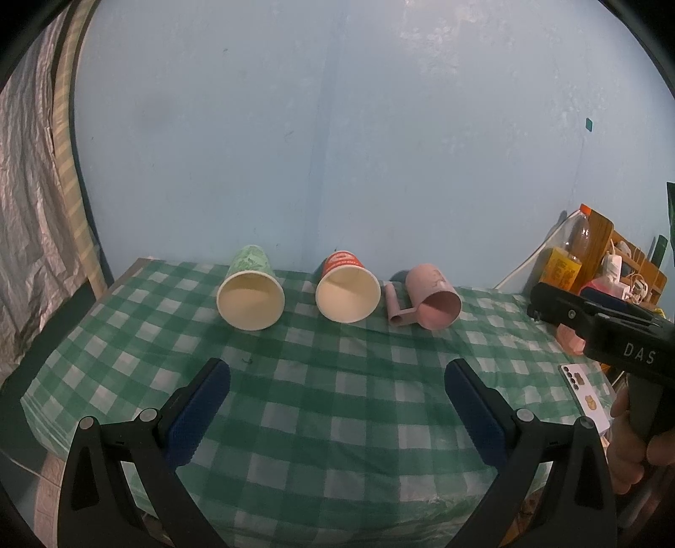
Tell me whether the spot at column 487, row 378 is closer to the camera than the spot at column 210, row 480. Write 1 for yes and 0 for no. 0
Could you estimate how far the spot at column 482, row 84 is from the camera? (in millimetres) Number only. 283
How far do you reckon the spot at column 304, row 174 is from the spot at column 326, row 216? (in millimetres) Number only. 80
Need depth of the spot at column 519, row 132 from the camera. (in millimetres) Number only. 324
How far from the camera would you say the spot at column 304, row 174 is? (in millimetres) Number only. 380
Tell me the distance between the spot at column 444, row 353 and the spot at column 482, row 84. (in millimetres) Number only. 447
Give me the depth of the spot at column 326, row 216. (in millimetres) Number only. 420
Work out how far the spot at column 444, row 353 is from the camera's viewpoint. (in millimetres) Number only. 341
